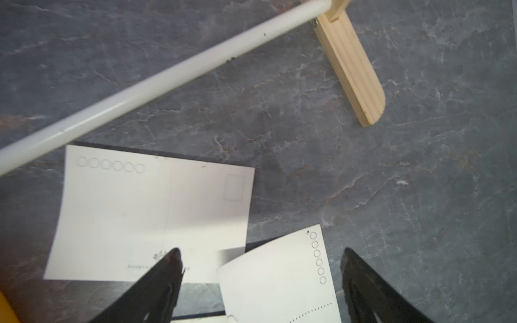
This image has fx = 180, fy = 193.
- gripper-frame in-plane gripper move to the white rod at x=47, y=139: 0.143 meters to the left and 0.044 meters up.
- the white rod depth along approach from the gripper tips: 0.049 meters.
